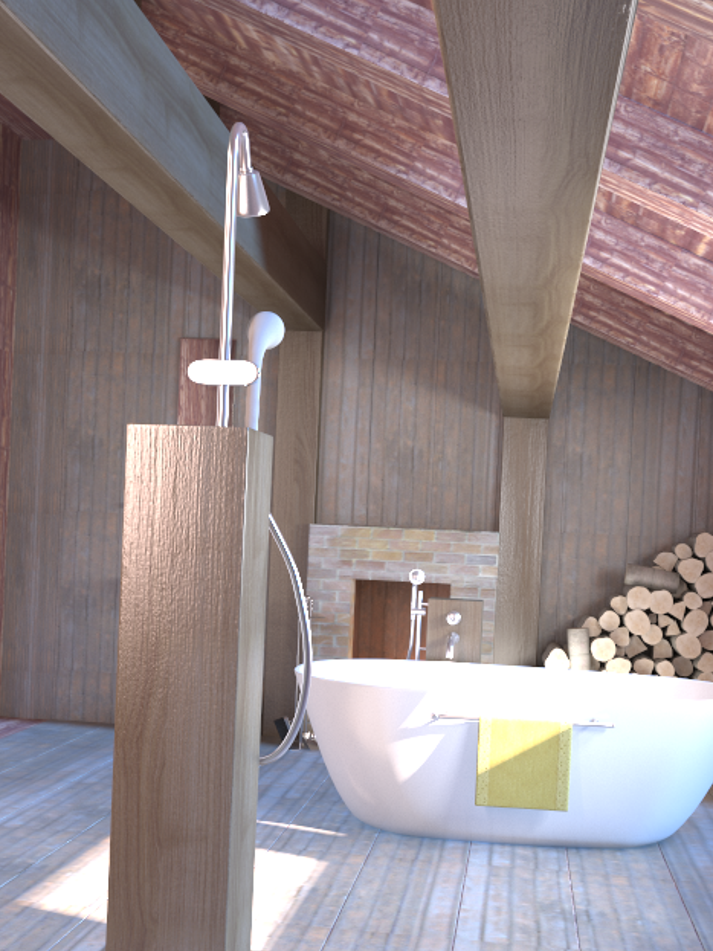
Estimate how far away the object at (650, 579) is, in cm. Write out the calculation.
Edge pixels: (624, 576), (683, 584)
True span ≈ 33.6 cm
Apparent span = √((683 - 624)² + (584 - 576)²) = 60 px
Focal length ≈ 1350 px
Distance from the camera = focal length × true span / apparent span = 1350 × 33.6 / 60 = 756.0 cm
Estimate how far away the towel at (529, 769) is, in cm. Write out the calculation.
Edge pixels: (477, 764), (569, 764)
True span ≈ 36.9 cm
Apparent span = 569 - 477 = 92 px
Distance from the camera = focal length × true span / apparent span = 1350 × 36.9 / 92 = 541.5 cm
